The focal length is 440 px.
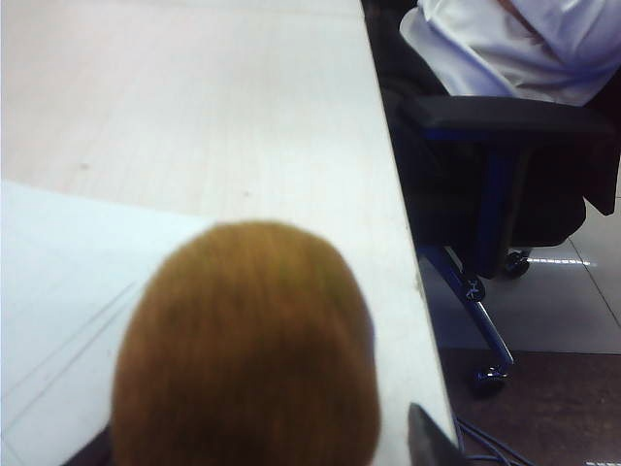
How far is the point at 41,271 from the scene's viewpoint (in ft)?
0.468

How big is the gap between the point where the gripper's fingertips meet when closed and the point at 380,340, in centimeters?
4.9

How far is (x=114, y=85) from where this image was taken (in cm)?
23.4

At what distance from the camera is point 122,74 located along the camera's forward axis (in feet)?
0.805

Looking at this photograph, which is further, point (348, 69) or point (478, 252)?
point (478, 252)

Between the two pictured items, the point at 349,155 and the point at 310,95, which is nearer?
the point at 349,155

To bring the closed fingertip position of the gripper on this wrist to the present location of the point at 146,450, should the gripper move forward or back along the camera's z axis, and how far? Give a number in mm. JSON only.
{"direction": "back", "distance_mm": 26}

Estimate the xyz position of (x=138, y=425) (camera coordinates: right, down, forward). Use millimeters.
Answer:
(-29, 31, 71)

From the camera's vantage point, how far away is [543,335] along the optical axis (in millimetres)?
1045

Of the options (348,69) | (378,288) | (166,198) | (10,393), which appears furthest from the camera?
(348,69)

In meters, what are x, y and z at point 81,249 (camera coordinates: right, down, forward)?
(-0.080, 0.005, 0.150)

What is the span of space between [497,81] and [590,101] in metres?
0.155

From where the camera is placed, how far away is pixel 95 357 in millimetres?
123

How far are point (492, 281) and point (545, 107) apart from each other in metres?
0.716

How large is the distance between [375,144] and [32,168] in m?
0.149

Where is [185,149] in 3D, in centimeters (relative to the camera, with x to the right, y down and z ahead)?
(-6.0, -3.8, 19.8)

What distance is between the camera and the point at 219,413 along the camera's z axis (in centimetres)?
6.9

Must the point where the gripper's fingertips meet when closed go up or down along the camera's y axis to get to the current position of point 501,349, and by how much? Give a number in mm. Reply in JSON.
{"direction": "down", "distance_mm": 200}

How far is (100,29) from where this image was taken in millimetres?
288

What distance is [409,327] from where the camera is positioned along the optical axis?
0.139m

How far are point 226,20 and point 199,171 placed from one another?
0.594 ft

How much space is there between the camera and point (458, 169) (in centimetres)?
64.2

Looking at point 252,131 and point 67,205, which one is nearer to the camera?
point 67,205

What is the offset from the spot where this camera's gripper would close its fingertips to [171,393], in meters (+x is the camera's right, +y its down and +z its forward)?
(-0.014, -0.012, -0.024)

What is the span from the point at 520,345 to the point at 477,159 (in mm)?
591

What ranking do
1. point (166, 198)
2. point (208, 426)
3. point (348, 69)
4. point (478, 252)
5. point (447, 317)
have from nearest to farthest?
point (208, 426) < point (166, 198) < point (348, 69) < point (478, 252) < point (447, 317)

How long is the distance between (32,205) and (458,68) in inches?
24.81
